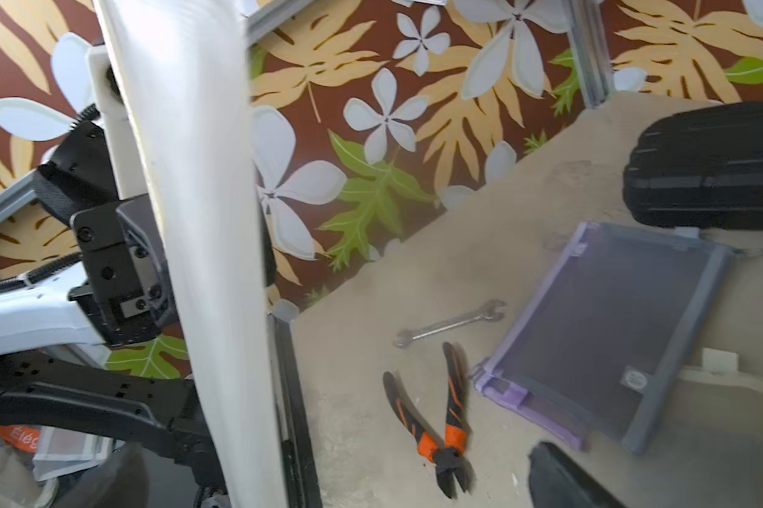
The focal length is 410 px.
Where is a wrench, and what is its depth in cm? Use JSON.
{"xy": [491, 310], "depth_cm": 51.9}
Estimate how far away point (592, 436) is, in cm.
36.1
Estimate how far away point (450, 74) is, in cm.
69.7
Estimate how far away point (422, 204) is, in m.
0.775
